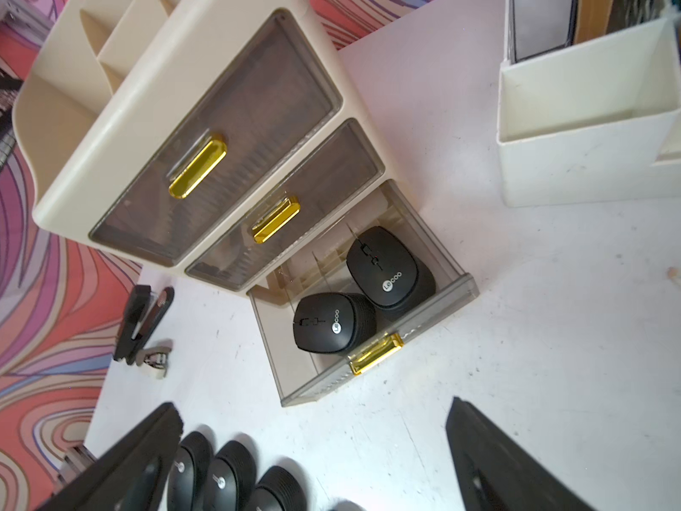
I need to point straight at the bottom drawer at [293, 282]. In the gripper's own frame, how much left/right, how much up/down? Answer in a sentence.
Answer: You'd move 3 centimetres left and 11 centimetres down.
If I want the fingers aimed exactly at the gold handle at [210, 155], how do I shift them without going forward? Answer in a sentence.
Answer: Go 7 centimetres left and 6 centimetres up.
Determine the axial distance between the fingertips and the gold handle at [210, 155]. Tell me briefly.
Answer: 13 centimetres along the approach axis.
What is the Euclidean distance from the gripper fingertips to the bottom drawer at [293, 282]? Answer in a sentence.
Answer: Distance is 28 centimetres.
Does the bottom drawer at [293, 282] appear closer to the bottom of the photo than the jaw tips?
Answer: No.
